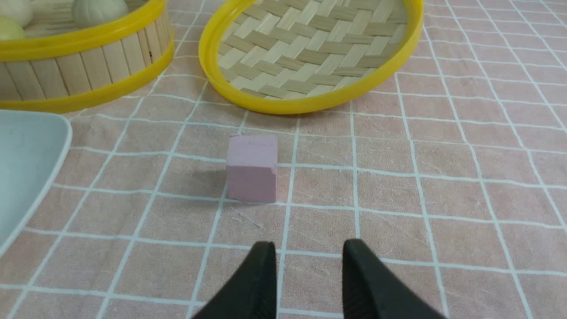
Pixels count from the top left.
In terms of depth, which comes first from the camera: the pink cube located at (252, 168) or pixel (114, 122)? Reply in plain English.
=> That's the pink cube located at (252, 168).
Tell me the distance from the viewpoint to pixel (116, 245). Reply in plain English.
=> That's 25.6cm.
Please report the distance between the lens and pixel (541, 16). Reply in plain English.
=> It's 54.8cm away.
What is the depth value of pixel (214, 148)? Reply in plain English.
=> Maybe 32.6cm.
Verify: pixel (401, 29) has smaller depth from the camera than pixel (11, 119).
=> no
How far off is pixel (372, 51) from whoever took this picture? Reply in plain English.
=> About 37.5cm.
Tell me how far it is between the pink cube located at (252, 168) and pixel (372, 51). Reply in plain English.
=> Around 18.6cm.
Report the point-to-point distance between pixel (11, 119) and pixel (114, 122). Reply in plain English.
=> 7.6cm or so.
